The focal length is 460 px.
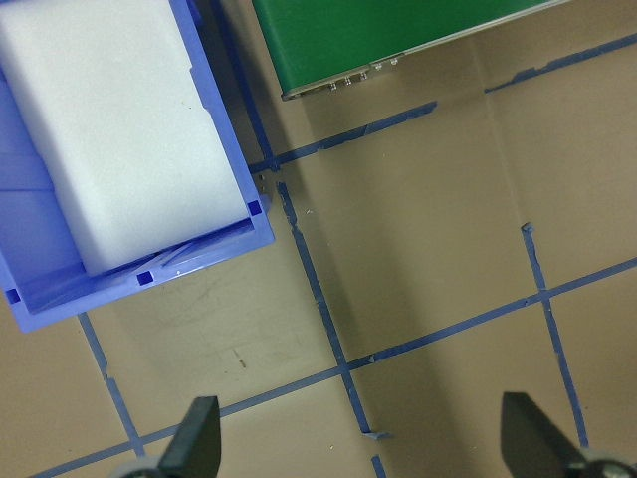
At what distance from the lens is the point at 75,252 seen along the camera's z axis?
0.43 m

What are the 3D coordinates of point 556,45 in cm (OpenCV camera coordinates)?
(24.6, -20.4, 48.2)

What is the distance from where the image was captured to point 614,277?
51.8 centimetres

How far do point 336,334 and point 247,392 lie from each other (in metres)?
0.12

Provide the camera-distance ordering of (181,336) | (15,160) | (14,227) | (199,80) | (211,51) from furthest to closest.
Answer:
(181,336) → (211,51) → (15,160) → (14,227) → (199,80)

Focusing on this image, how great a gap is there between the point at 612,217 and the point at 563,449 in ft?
1.59

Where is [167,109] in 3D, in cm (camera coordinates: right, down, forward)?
(-14.5, -12.3, 43.4)

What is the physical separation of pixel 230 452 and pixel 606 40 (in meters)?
0.60

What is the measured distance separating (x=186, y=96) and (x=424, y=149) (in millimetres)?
245

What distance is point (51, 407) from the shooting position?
0.49m

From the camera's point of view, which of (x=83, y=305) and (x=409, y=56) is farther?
(x=409, y=56)

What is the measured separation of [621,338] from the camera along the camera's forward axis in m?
0.53

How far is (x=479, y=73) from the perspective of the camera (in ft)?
1.57

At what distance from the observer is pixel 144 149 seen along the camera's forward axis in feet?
1.43

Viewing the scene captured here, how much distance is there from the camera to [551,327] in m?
0.52

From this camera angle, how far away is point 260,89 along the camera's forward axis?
1.531ft

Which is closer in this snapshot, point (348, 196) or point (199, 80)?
point (199, 80)

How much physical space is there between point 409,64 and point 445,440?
0.42 m

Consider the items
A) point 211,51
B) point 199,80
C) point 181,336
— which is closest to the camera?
point 199,80

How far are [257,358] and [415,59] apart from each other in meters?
0.36

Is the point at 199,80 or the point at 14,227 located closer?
the point at 199,80

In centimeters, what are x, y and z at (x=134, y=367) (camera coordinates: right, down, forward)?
(-20.0, 13.7, 49.2)

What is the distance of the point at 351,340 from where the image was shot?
50.5cm
